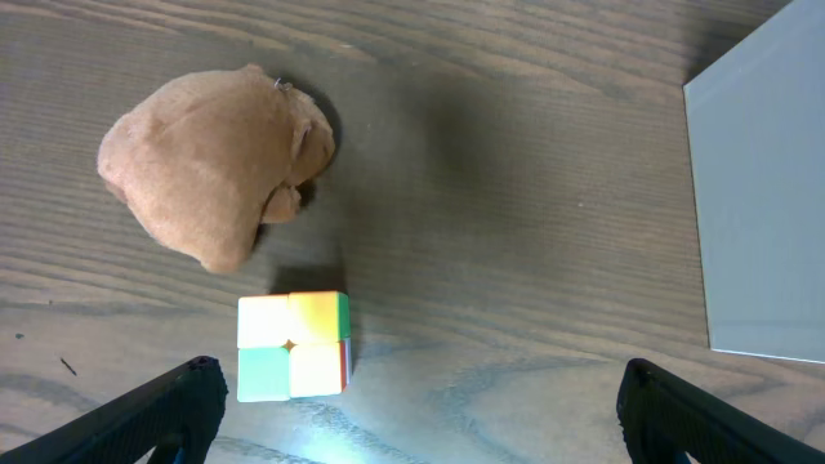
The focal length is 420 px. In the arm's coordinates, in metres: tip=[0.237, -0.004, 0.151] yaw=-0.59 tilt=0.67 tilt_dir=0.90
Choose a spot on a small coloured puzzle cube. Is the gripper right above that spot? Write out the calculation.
Small coloured puzzle cube: pixel (293, 326)
Going straight down, the gripper lands at: (395, 345)
Gap right in the picture ~ -0.050 m
Gap up in the picture ~ 0.011 m
Picture right, in the arm's axes = (cos(yaw), sin(yaw)) = (cos(-0.59), sin(-0.59)) = (0.831, -0.556)
Picture up, in the arm's axes = (-sin(yaw), cos(yaw)) = (0.556, 0.831)
Move = gap right * picture right + gap up * picture up = -0.050 * (0.831, -0.556) + 0.011 * (0.556, 0.831) = (-0.035, 0.037) m
New position = tip + move = (0.237, -0.004) + (-0.035, 0.037) = (0.202, 0.033) m
Distance to move = sqrt((-0.035)**2 + 0.037**2) = 0.051 m
Lined up (within 0.02 m)? 0.051 >= 0.02, so no
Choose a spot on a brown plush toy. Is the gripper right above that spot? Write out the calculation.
Brown plush toy: pixel (210, 154)
Going straight down, the gripper lands at: (395, 345)
Gap right in the picture ~ -0.086 m
Gap up in the picture ~ 0.086 m
Picture right, in the arm's axes = (cos(yaw), sin(yaw)) = (cos(-0.59), sin(-0.59)) = (0.831, -0.556)
Picture up, in the arm's axes = (-sin(yaw), cos(yaw)) = (0.556, 0.831)
Move = gap right * picture right + gap up * picture up = -0.086 * (0.831, -0.556) + 0.086 * (0.556, 0.831) = (-0.024, 0.119) m
New position = tip + move = (0.237, -0.004) + (-0.024, 0.119) = (0.213, 0.115) m
Distance to move = sqrt((-0.024)**2 + 0.119**2) = 0.121 m
Lined up (within 0.02 m)? 0.121 >= 0.02, so no
